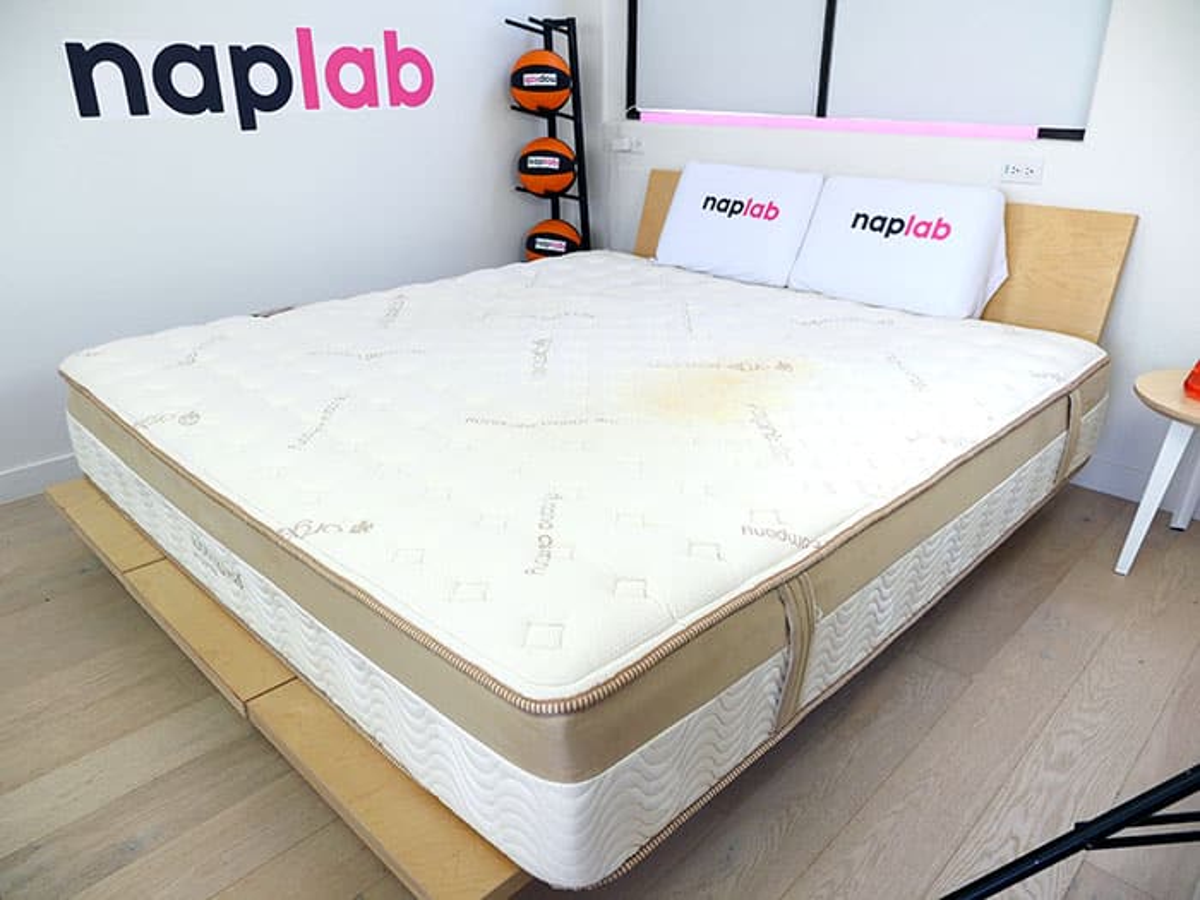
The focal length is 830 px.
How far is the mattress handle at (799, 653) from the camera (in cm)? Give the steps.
Edges: (796, 576), (792, 724)
Physical span ≈ 23.2 cm
Apparent span = √((796 - 792)² + (724 - 576)²) = 148 px
Depth = focal length · physical span / apparent span = 830 · 23.2 / 148 = 130.1 cm
